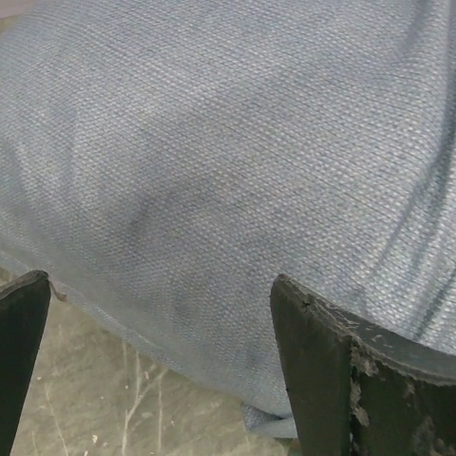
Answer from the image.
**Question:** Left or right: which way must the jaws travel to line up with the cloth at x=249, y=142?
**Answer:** With the gripper as reference, the cloth at x=249, y=142 sits to the right.

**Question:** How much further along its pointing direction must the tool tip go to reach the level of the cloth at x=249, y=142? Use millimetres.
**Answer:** Counting only the direction the gripper points, the cloth at x=249, y=142 is ahead of the jaw tips by 75 mm.

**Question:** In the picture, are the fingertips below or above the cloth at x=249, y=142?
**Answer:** The fingertips appear below the cloth at x=249, y=142 in the picture.

